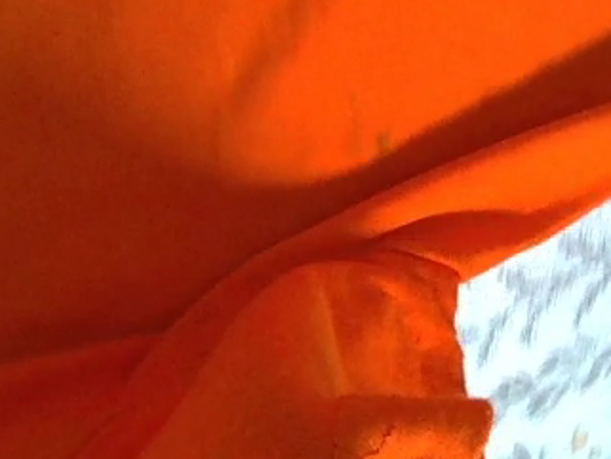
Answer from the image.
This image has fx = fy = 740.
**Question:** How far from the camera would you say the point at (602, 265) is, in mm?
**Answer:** Maybe 323 mm.

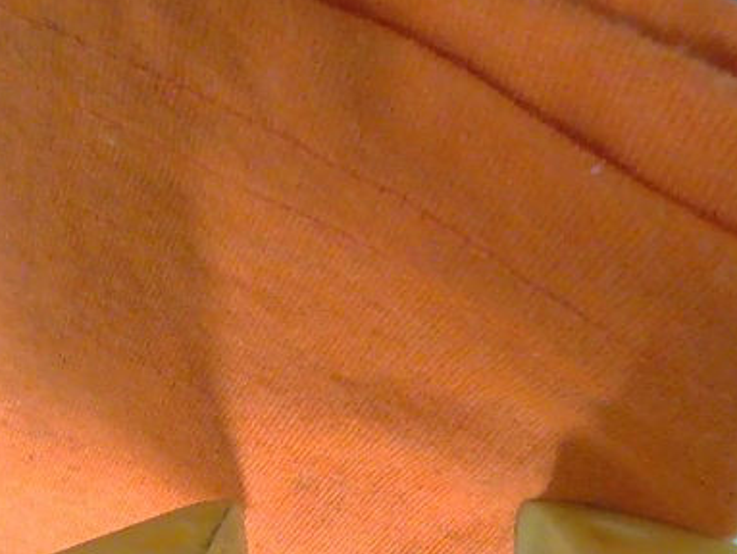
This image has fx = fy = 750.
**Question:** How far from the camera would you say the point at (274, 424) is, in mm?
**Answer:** Maybe 93 mm.

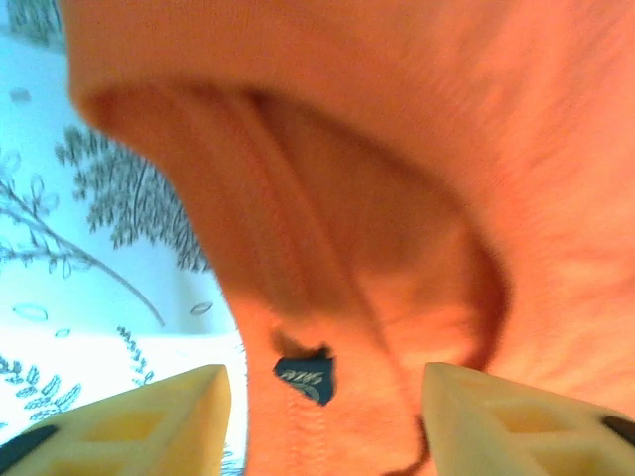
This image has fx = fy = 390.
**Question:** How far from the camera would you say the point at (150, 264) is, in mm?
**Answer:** Maybe 99 mm.

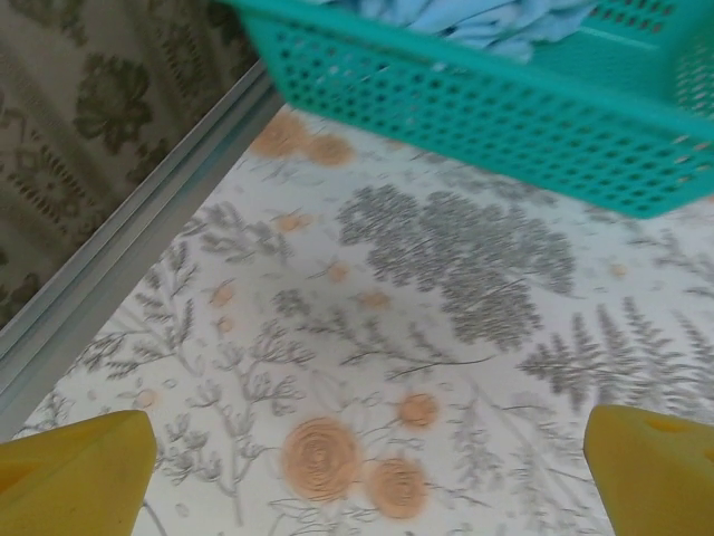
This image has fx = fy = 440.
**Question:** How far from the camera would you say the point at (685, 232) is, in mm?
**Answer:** Maybe 296 mm.

